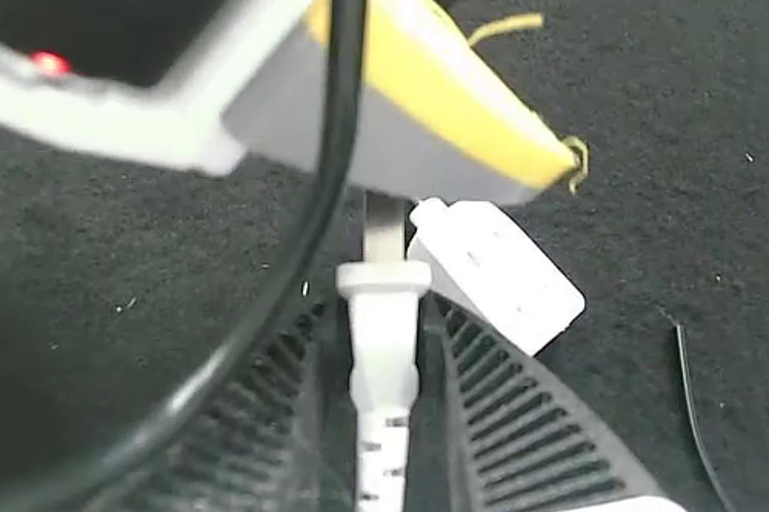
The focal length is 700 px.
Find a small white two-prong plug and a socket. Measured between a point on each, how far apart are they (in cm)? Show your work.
Small white two-prong plug: at (382, 386), depth: about 12.0 cm
Socket: at (500, 272), depth: about 20.0 cm
Difference across the image: about 3.1 cm
Depth difference = 20.0 - 12.0 = 8.0 cm
Distance = sqrt(difference across the image^2 + depth difference^2) = sqrt(3.1^2 + 8.0^2) = 8.6 cm
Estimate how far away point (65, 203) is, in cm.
19.8
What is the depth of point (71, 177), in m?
0.20
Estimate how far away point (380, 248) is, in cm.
12.5
